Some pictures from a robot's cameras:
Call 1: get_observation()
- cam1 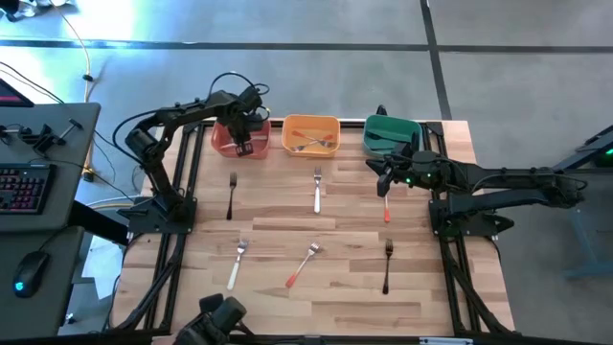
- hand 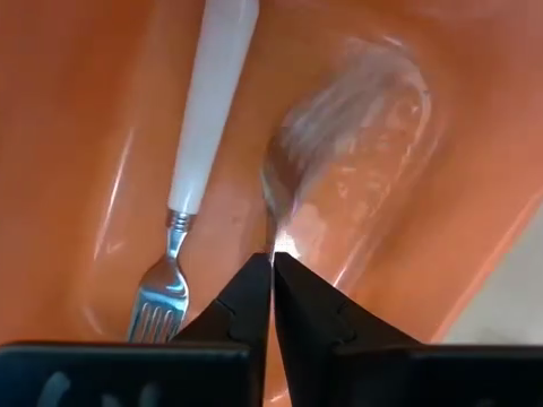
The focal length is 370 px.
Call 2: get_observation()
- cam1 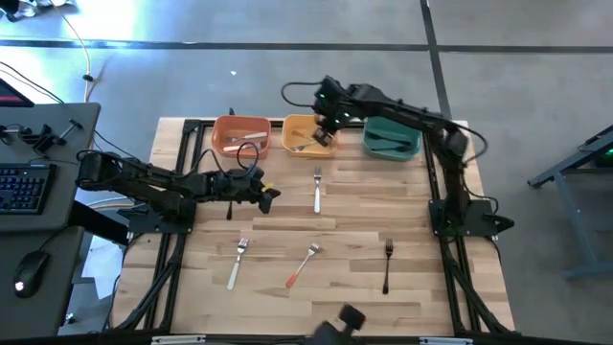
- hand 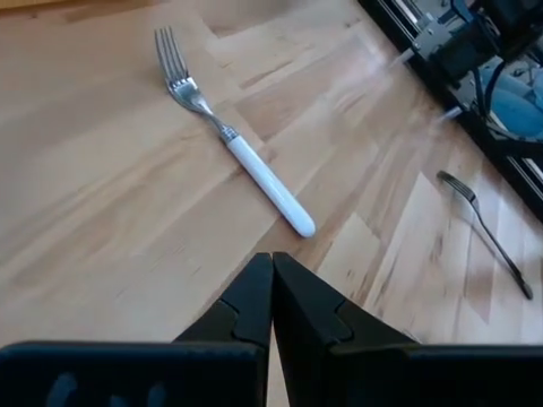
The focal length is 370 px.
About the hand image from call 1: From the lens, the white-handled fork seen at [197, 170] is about 13.9cm away.
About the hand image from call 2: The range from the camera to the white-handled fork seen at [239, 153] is 25.0cm.
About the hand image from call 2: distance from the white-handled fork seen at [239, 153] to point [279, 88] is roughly 10.3cm
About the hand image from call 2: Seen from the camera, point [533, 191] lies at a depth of 57.7cm.
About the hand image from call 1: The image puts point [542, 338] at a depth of 16.7cm.
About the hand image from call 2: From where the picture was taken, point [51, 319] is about 14.5cm away.
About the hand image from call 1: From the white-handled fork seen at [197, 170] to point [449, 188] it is 9.8cm.
